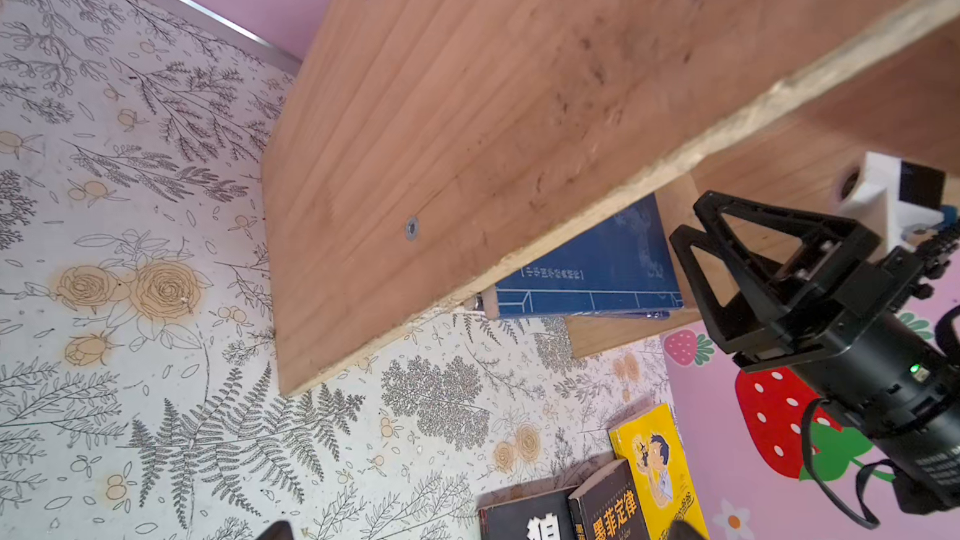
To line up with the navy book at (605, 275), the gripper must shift right.
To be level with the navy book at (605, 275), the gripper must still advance 16.9 cm.
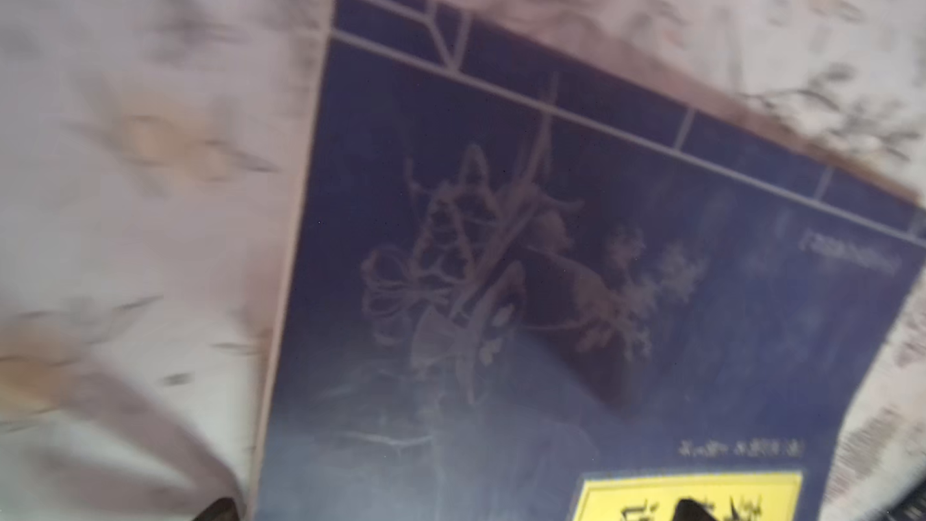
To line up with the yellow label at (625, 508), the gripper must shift right.
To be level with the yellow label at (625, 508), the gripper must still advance 2.1 cm.
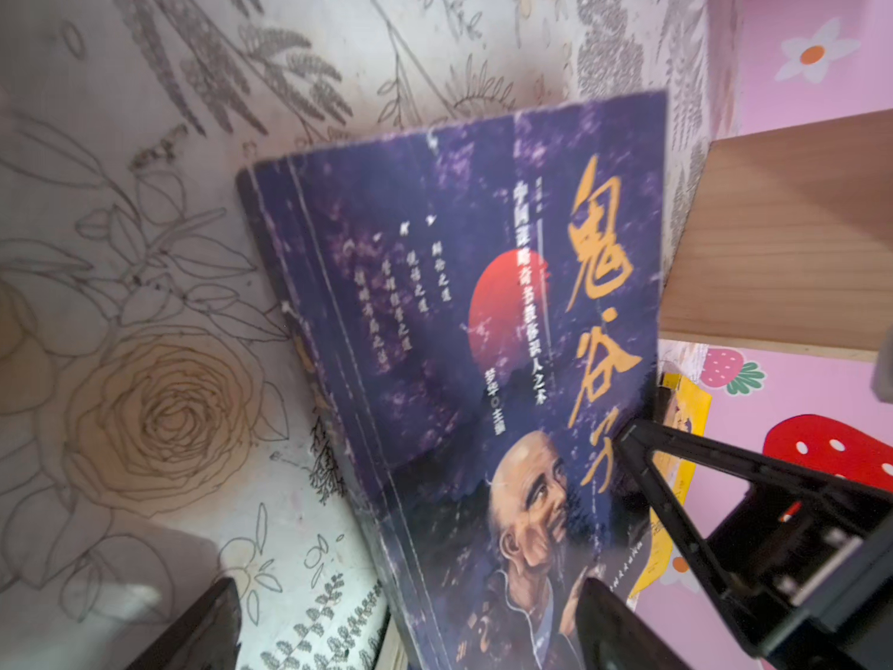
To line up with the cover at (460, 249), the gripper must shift right.
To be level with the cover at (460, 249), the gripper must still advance 4.7 cm.
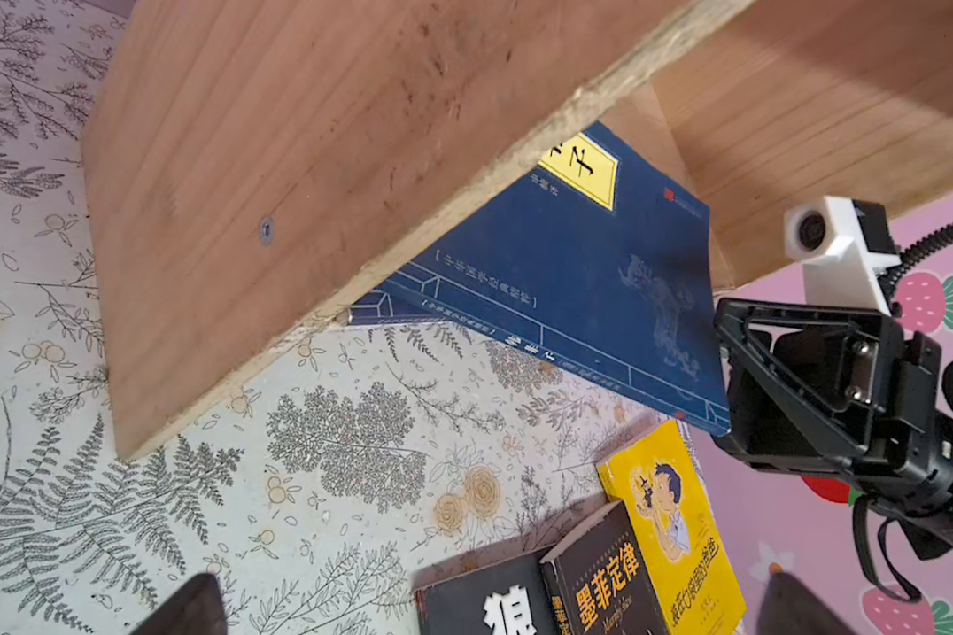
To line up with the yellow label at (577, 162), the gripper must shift right.
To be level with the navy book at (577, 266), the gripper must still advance 17.9 cm.
